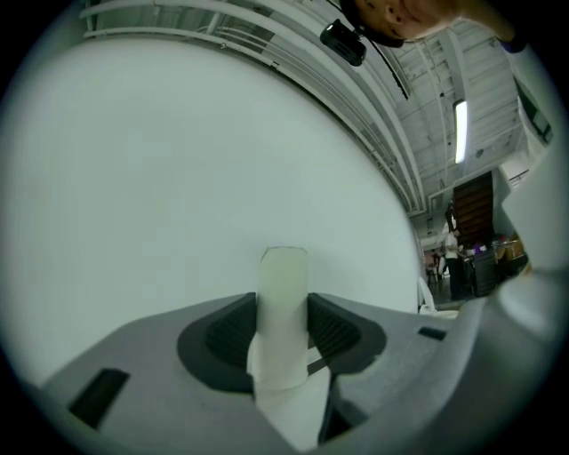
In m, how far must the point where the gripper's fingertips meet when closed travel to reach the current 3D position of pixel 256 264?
0.147

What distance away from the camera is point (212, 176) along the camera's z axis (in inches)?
9.44

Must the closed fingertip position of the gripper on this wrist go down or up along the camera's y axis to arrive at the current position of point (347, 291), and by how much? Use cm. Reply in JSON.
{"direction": "down", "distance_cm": 14.7}

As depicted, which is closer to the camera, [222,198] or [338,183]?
[222,198]

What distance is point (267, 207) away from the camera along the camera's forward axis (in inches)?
11.63

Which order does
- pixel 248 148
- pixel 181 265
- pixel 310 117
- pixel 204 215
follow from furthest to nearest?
1. pixel 310 117
2. pixel 248 148
3. pixel 204 215
4. pixel 181 265

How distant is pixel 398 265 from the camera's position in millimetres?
837

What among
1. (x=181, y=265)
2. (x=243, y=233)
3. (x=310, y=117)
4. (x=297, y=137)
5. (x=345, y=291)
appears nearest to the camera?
(x=181, y=265)

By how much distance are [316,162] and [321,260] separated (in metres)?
0.381

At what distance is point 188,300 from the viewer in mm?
162

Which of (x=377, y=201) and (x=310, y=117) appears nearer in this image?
(x=310, y=117)

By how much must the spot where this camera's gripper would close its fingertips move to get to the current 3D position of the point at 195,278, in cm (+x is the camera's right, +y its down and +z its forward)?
(-14.7, 2.6, 6.8)

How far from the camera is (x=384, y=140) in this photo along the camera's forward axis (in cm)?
125.3

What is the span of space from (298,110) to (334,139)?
1.036 feet

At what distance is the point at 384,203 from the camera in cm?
104.9

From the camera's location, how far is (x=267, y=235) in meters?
0.274

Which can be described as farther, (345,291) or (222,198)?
(345,291)

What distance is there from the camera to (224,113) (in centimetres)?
30.5

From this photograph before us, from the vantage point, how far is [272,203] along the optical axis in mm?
307

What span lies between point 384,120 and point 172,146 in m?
1.999

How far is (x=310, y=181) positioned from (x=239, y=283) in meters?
0.363

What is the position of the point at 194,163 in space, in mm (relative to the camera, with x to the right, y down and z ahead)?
(-182, -129, 224)

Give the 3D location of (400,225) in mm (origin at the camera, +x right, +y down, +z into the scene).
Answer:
(1422, -27, 1358)

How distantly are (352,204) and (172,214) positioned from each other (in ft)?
2.074

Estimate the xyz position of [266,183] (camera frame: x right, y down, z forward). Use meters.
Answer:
(-0.046, -0.107, 0.314)

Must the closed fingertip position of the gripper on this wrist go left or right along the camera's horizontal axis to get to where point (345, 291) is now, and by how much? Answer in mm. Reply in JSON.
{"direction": "right", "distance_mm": 176}

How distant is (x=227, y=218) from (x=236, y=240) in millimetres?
45
